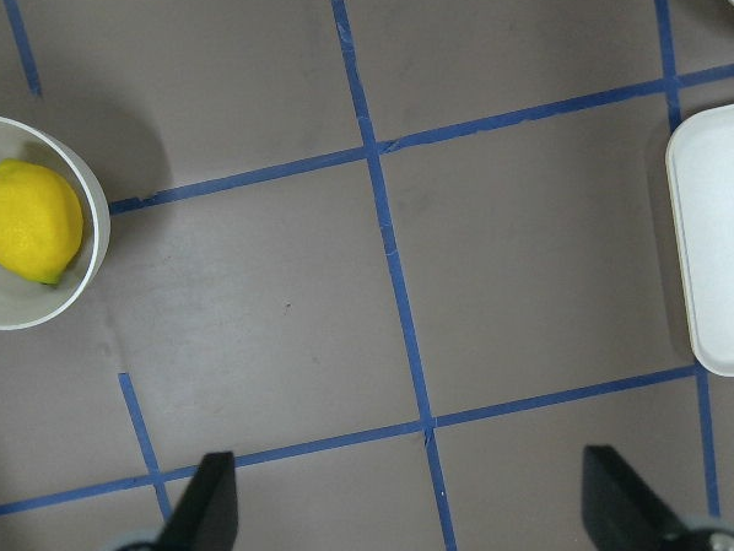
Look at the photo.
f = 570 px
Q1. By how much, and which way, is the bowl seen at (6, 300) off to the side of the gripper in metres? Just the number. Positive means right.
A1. -0.283

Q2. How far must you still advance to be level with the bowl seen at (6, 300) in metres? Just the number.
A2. 0.271

